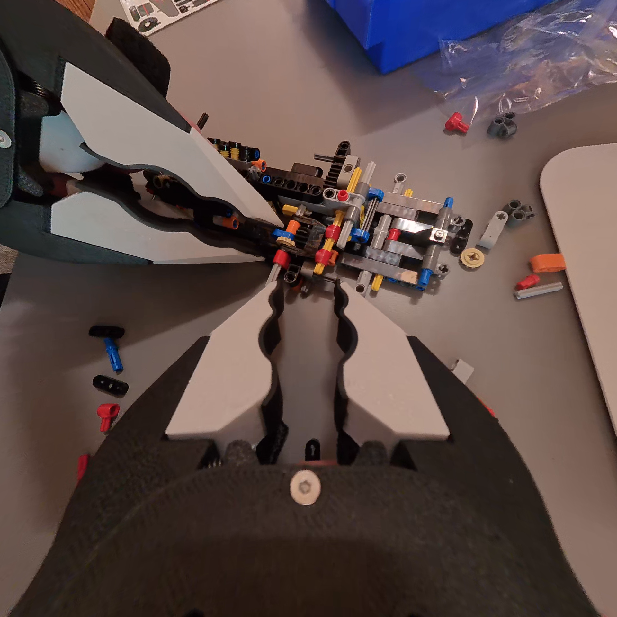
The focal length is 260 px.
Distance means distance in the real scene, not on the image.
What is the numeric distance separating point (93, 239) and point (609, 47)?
1.134 feet

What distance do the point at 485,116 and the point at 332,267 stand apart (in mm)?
148

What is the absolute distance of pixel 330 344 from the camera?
0.510ft

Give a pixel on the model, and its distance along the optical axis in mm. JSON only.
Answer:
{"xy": [377, 227], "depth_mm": 162}

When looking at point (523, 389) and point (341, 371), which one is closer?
point (341, 371)

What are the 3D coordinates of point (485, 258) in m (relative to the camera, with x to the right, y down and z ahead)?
(0.108, -0.031, 0.158)

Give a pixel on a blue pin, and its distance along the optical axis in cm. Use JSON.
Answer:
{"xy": [112, 353], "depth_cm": 16.7}

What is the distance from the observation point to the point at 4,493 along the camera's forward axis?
0.154 m

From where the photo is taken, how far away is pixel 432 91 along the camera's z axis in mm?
201

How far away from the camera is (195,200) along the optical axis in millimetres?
166

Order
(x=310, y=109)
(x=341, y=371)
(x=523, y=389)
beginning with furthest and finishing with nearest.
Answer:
(x=310, y=109) > (x=523, y=389) > (x=341, y=371)

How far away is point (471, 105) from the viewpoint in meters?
0.189

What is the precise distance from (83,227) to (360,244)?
0.462ft

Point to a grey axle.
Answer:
(274,273)

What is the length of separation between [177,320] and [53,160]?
9.8 centimetres

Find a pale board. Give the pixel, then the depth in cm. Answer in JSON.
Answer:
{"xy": [584, 233], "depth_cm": 15.0}

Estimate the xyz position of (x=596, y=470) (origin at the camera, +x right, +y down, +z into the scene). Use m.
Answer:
(0.134, 0.075, 0.120)

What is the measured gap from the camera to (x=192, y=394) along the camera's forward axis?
2.81 inches

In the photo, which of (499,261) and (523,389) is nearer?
(523,389)

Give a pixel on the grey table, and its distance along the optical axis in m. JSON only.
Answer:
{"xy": [334, 67], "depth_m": 0.226}

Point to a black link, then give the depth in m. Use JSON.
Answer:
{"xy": [106, 331], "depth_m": 0.175}

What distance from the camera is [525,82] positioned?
7.19 inches

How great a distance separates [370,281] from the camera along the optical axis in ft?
0.535
